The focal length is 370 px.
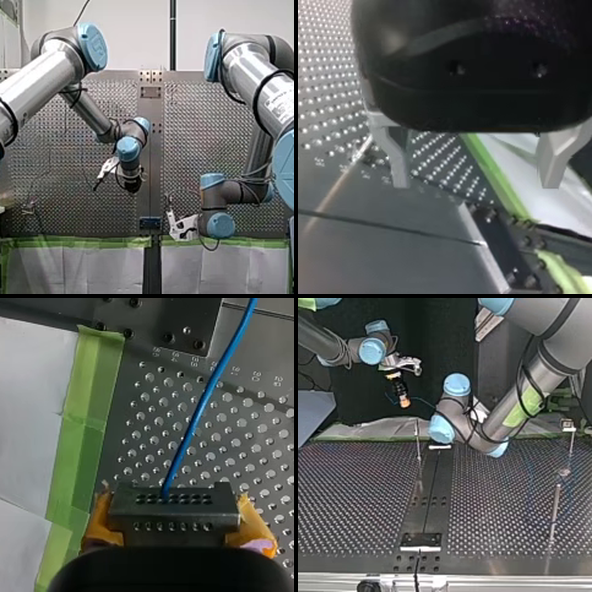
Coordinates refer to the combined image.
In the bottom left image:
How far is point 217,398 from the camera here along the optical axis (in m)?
0.353

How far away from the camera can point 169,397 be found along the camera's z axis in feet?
1.203

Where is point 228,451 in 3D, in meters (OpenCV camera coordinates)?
(0.080, 0.007, 0.357)

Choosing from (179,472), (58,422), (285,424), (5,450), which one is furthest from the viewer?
(5,450)

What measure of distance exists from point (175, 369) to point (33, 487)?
0.209 m

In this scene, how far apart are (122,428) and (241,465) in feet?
0.416

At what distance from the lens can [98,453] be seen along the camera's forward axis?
39.7cm

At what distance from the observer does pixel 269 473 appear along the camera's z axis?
350 millimetres

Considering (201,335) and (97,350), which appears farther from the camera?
(97,350)

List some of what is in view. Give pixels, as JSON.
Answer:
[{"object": "connector", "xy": [174, 504]}]

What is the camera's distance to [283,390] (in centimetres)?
33.5

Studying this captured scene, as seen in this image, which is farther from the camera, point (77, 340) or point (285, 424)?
point (77, 340)

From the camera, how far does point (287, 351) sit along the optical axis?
0.330m

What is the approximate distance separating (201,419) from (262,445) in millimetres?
64

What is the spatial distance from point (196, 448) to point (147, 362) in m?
0.098

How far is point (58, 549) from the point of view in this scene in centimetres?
42.8

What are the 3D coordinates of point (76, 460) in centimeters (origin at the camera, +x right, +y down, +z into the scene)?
(-7.6, 1.7, 40.6)

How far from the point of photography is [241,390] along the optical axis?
34.6 centimetres
